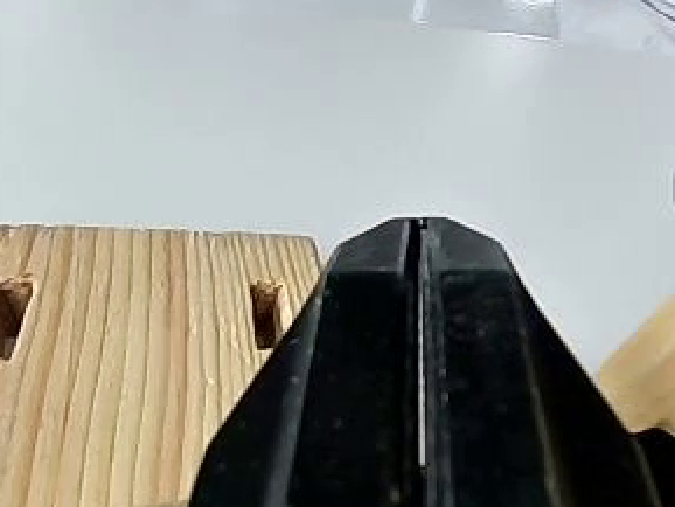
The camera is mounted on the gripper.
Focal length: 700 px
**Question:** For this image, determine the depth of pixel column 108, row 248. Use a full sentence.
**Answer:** From the viewpoint of this photo, pixel column 108, row 248 is 25.2 centimetres away.

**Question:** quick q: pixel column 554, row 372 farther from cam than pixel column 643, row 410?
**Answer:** no

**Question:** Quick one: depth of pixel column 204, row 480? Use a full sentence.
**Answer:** The depth at pixel column 204, row 480 is 6.3 centimetres.

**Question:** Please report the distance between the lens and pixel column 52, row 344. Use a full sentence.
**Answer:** From the lens, pixel column 52, row 344 is about 21.7 centimetres away.

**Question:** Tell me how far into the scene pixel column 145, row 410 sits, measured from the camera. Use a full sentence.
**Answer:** Pixel column 145, row 410 sits 20.6 centimetres from the camera.

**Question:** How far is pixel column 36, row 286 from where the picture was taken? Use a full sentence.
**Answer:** In camera coordinates, pixel column 36, row 286 has a depth of 23.4 centimetres.

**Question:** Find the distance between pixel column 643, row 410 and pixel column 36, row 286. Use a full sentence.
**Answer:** The segment joining pixel column 643, row 410 and pixel column 36, row 286 has a length of 19.2 centimetres.

